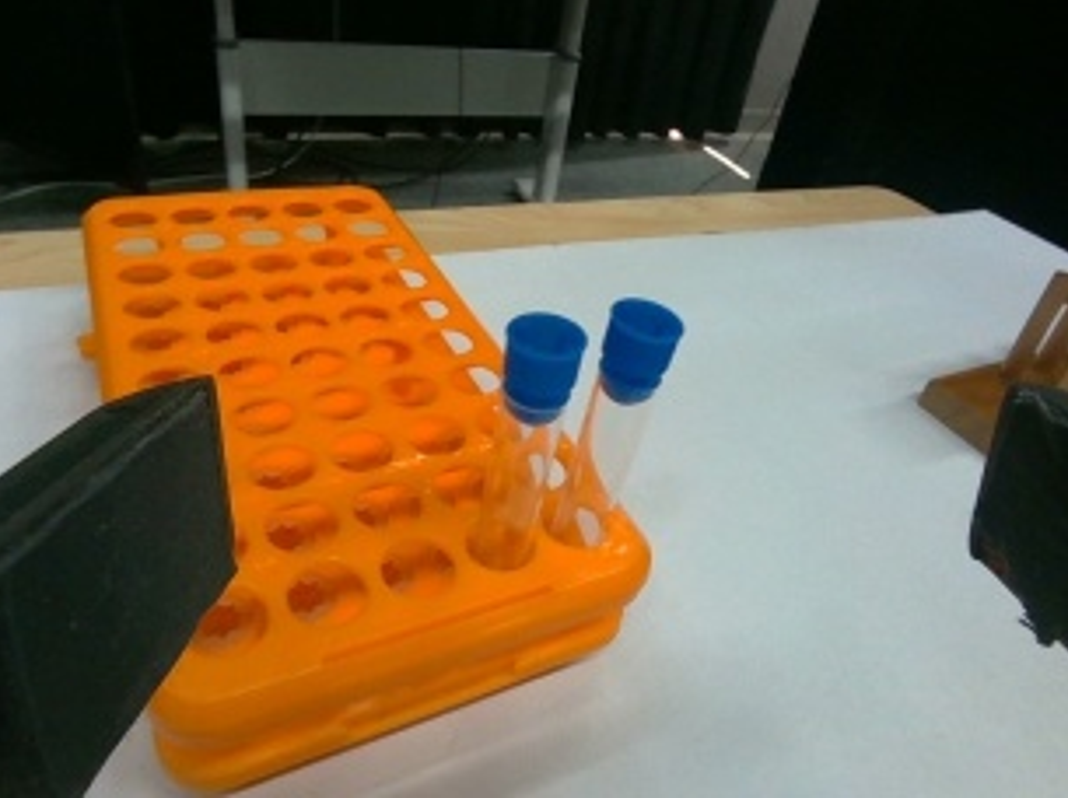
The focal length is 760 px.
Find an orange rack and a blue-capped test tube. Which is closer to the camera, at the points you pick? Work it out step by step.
Orange rack: pixel (278, 292), depth ≈ 28.2 cm
Blue-capped test tube: pixel (646, 330), depth ≈ 16.2 cm
Depths: 16.2 < 28.2
Closer to the camera: blue-capped test tube
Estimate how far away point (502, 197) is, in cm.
202.4
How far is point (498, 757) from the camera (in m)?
0.200
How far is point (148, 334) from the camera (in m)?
0.245
